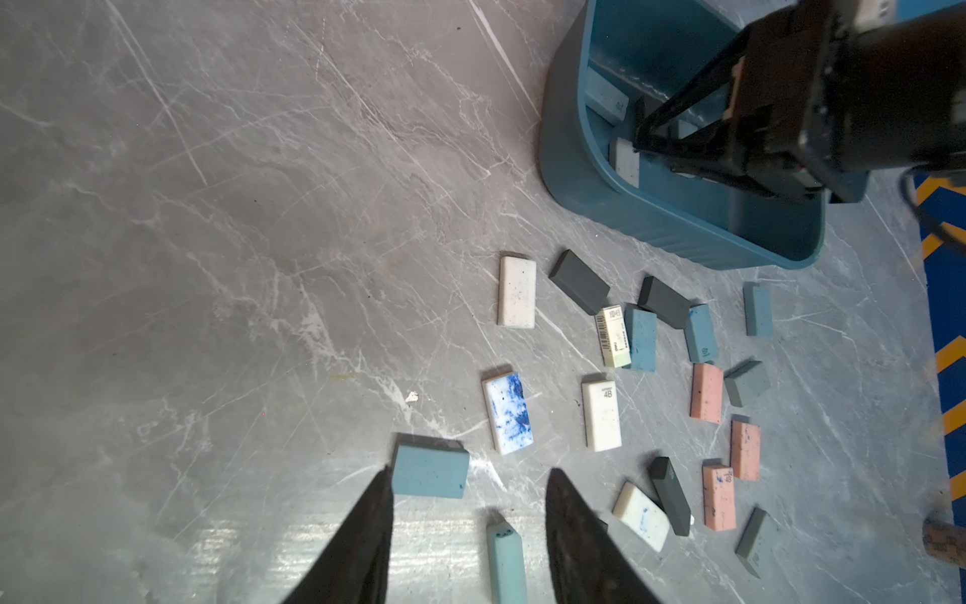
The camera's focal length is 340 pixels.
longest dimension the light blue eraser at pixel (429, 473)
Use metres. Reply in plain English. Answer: The physical length of the light blue eraser at pixel (429, 473) comes to roughly 0.044m.
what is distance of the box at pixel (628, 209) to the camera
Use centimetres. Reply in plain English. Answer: The depth of the box at pixel (628, 209) is 22.1cm.
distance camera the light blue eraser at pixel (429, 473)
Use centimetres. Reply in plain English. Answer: The light blue eraser at pixel (429, 473) lies at roughly 19.6cm from the camera.
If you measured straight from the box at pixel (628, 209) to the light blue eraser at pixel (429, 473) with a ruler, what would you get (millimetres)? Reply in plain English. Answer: The real-world distance between the box at pixel (628, 209) and the light blue eraser at pixel (429, 473) is approximately 197mm.
